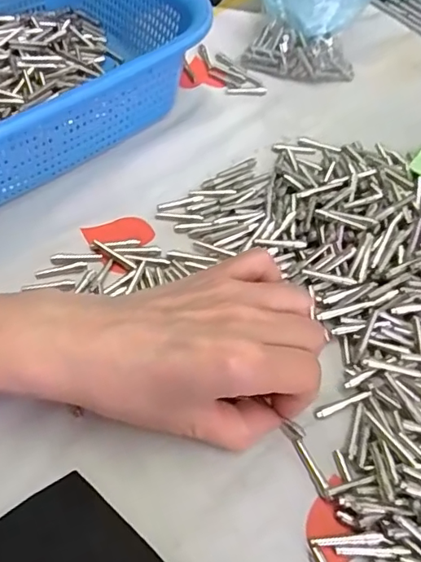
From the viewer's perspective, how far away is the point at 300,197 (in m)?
0.33

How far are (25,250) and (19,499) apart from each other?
13.8cm

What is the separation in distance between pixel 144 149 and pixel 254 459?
0.21 meters

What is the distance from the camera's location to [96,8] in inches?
16.24

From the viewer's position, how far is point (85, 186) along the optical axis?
330mm

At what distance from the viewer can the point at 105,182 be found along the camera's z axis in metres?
0.33

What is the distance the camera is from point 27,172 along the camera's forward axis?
30.5cm

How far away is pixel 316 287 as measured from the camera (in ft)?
0.99

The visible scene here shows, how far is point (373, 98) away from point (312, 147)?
7.3 cm

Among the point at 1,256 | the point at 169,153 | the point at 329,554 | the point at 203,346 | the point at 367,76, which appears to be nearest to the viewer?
the point at 203,346

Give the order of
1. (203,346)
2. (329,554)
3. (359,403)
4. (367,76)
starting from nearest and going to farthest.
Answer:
(203,346), (329,554), (359,403), (367,76)

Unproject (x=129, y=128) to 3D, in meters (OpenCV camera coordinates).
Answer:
(-0.055, -0.102, 0.349)

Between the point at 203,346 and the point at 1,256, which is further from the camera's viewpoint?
the point at 1,256

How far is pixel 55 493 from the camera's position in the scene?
227mm

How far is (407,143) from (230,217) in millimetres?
155

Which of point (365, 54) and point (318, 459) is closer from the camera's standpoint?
point (318, 459)

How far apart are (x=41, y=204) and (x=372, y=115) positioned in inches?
9.57

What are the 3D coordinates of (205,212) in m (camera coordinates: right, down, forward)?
(-0.004, -0.042, 0.327)

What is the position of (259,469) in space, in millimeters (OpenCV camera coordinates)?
(22, 87, 248)

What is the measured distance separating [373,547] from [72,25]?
0.40m

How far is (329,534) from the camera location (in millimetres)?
233

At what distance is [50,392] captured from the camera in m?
0.21

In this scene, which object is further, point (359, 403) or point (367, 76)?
point (367, 76)
